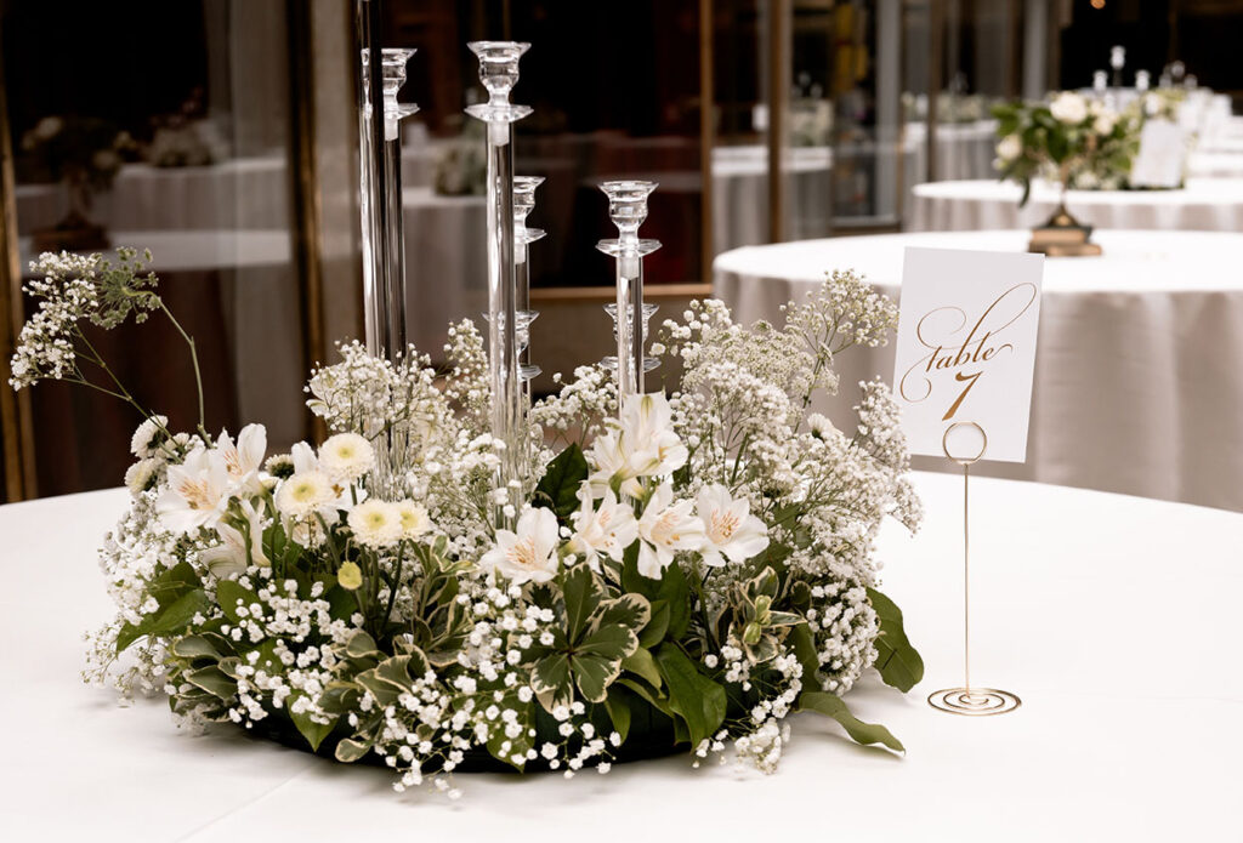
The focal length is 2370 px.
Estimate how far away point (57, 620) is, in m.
1.92
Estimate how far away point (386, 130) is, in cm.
173.9
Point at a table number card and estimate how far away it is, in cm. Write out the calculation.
Pixel: (969, 346)
Edges: (969, 251), (983, 457)
Size in the image = √((983 - 969)² + (457 - 251)²) = 206 px
Physical size ≈ 14.8 cm
Depth = focal length · physical size / size in the image = 2370 · 14.8 / 206 = 170.3 cm
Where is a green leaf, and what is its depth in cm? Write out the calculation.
Pixel: (847, 719)
Edges: (800, 694), (903, 751)
Size in the image = √((903 - 800)² + (751 - 694)²) = 118 px
Physical size ≈ 8.0 cm
Depth = focal length · physical size / size in the image = 2370 · 8.0 / 118 = 160.7 cm
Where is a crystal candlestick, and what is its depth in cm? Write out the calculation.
Pixel: (504, 257)
Edges: (497, 41), (508, 525)
Size in the image = √((508 - 497)² + (525 - 41)²) = 484 px
Physical size ≈ 32.7 cm
Depth = focal length · physical size / size in the image = 2370 · 32.7 / 484 = 160.1 cm
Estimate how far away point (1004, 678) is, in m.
1.74
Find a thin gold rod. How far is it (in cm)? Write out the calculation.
Pixel: (965, 582)
Edges: (965, 463), (968, 691)
Size in the image = √((968 - 965)² + (691 - 463)²) = 228 px
Physical size ≈ 17.0 cm
Depth = focal length · physical size / size in the image = 2370 · 17.0 / 228 = 176.7 cm
